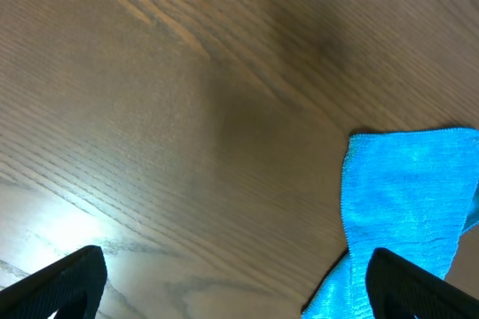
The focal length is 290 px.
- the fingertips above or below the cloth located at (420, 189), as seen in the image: Below.
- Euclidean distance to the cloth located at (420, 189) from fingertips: 32.1 cm.
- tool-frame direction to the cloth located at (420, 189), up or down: Down.
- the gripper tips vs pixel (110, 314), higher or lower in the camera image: Higher.
